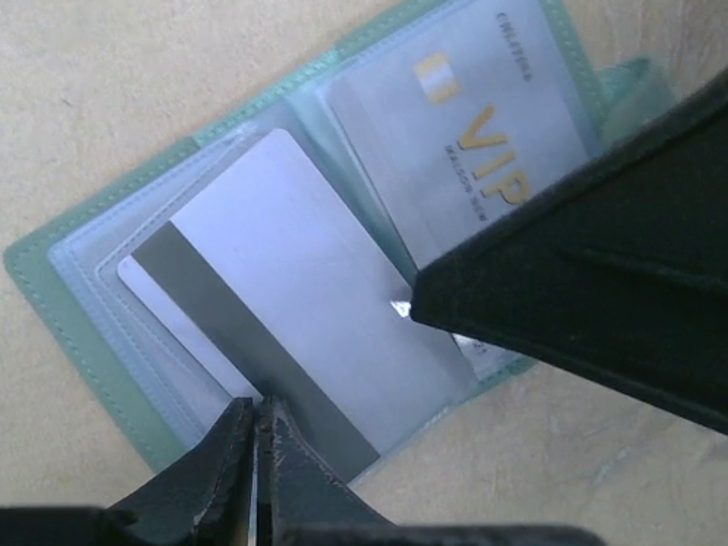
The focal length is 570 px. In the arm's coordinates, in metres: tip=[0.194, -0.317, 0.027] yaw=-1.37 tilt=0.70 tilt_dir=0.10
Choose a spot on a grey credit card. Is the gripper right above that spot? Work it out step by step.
Grey credit card: pixel (311, 281)
Where the gripper would land: (255, 394)
Offset right in the picture: about 0.015 m
Offset up in the picture: about 0.033 m
Picture right, in the arm's axes = (cos(yaw), sin(yaw)) = (cos(-1.37), sin(-1.37)) = (0.199, -0.980)
Picture up, in the arm's axes = (-sin(yaw), cos(yaw)) = (0.980, 0.199)
Move = offset right * picture right + offset up * picture up = 0.015 * (0.199, -0.980) + 0.033 * (0.980, 0.199) = (0.035, -0.008) m
Target = tip + move = (0.194, -0.317) + (0.035, -0.008) = (0.229, -0.325) m
Distance to move = sqrt(0.035^2 + (-0.008)^2) = 0.036 m
Lined up (within 0.02 m)? 0.036 >= 0.02, so no
